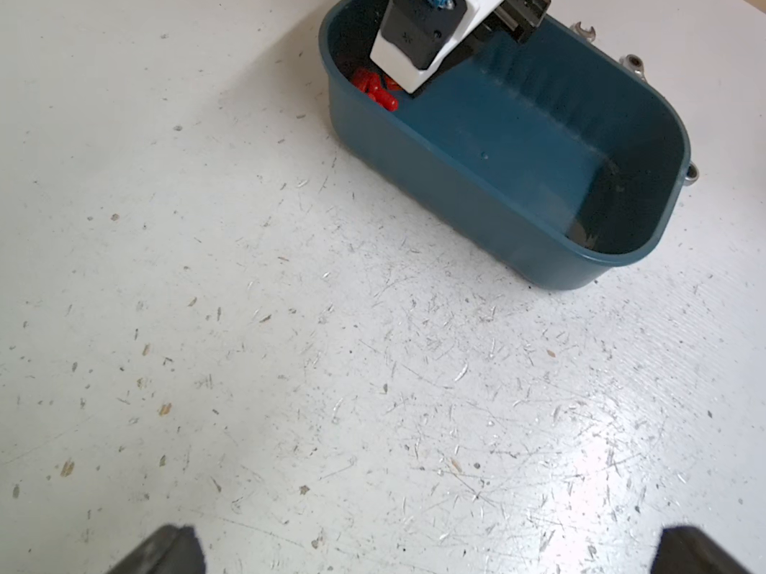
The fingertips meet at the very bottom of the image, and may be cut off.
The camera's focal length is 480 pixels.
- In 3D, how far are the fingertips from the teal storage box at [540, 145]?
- roughly 338 millimeters
